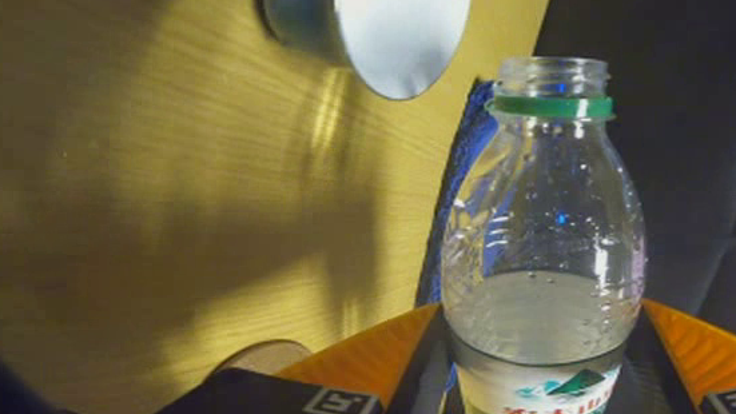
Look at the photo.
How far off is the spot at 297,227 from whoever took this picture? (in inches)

7.4 inches

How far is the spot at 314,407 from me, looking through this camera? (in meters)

0.085 meters

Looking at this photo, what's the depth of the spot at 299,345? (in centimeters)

20.2 centimeters

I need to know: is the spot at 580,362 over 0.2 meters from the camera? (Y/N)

N

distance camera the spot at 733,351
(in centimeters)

8.0 centimeters

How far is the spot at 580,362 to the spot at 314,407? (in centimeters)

7.5 centimeters

